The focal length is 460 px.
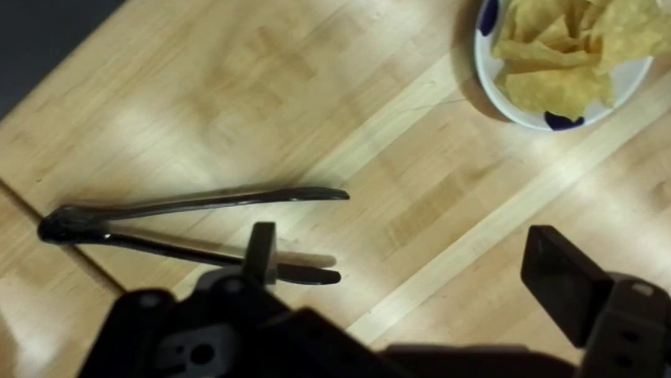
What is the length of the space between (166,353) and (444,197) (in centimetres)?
30.6

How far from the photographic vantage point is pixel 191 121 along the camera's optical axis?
13.21 inches

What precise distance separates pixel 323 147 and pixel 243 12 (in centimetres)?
11.3

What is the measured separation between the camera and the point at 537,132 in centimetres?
37.3

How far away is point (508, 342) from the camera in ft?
1.382

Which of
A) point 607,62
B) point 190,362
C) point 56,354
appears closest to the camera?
point 190,362

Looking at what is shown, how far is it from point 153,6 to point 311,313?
0.959 feet

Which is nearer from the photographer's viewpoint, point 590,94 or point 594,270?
point 594,270

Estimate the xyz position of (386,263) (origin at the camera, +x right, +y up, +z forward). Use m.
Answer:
(0.042, -0.062, 0.384)

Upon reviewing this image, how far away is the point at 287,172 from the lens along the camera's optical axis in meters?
0.354

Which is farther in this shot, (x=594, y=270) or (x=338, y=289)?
(x=338, y=289)

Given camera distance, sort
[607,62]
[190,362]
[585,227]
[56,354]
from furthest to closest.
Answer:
[585,227]
[56,354]
[607,62]
[190,362]

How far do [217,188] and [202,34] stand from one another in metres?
0.113

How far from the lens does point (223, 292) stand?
4.29 inches

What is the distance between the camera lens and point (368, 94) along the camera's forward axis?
347mm

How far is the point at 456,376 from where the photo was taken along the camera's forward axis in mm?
88

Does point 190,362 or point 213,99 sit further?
point 213,99

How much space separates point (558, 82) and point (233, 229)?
260mm

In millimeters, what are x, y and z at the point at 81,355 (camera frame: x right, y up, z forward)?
(-211, -138, 370)

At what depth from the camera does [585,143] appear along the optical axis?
15.03 inches

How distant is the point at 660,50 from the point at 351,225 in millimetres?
245

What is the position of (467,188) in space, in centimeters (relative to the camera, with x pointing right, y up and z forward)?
(10.8, 0.1, 37.6)

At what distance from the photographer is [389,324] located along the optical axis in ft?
1.303
